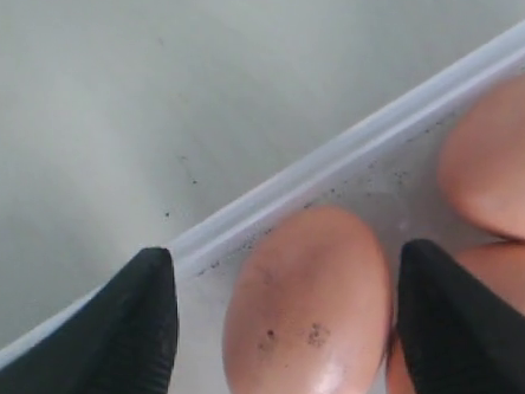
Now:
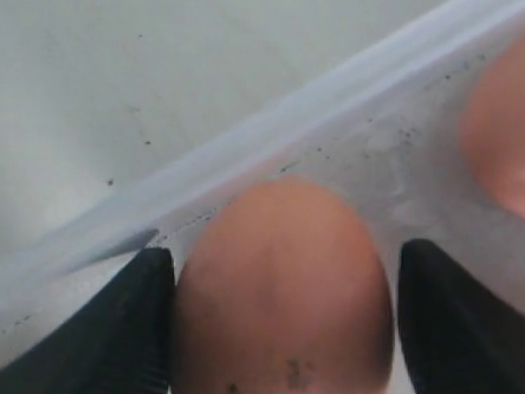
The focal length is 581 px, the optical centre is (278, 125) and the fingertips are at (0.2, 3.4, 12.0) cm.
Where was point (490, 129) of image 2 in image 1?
[455, 168]
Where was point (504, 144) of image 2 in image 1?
[469, 179]
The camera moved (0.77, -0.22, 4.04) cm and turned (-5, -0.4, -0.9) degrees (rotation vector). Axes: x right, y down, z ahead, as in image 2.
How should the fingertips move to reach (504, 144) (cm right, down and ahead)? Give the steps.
In image 1: (469, 179)
Lens distortion: small
Corrected for the turn = (469, 179) rotated by (5, 0.4, 0.9) degrees = (472, 131)
Parallax in x = 472 - 504 = -32 px
Pixels from centre = 472 - 278 = 194 px
Depth = (focal length * move right - pixels from centre * move ahead) / parallax = (581 * 0.77 - 194 * 4.04) / (-32) = (447.37 - 783.76) / (-32) = -336.39 / (-32) = 10.5 cm
Right of the camera = (x - centre x) * depth / focal length = (504 - 278) * 10.5 / 581 = 4.1 cm
Down from the camera = (y - centre y) * depth / focal length = (144 - 125) * 10.5 / 581 = 0.3 cm
Offset = (right, down, depth) - fingertips = (4.1, 0.3, 10.5) - (0.2, 3.4, 12.0) = (3.9, -3.1, -1.5) cm
If I closed now, would that point be between the fingertips? no
